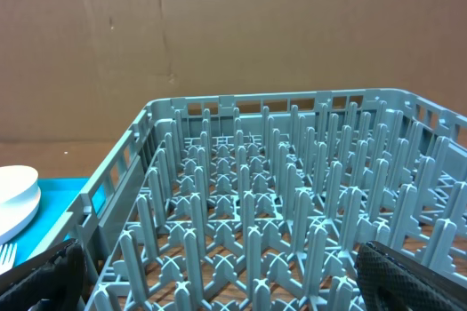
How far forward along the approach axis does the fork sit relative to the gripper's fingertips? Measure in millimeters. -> 173 mm
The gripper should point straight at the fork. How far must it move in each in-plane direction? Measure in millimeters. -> left 249 mm, down 179 mm
